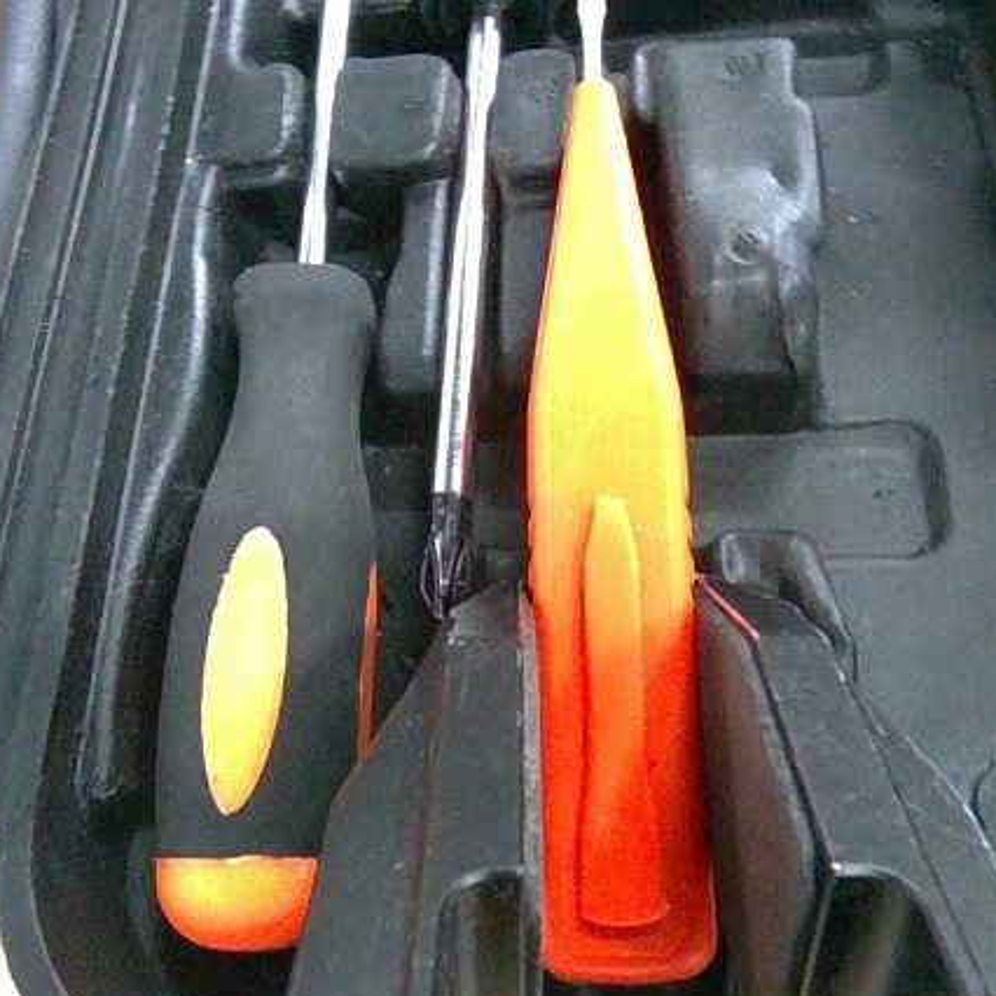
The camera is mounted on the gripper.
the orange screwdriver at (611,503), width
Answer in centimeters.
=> About 1.5 cm, judging by the image.
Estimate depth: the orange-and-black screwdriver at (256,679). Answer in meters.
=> I'd say 0.095 m.
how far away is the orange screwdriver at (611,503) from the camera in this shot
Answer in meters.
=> Estimated at 0.087 m.
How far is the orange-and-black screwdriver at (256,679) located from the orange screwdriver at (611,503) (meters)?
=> roughly 0.041 m
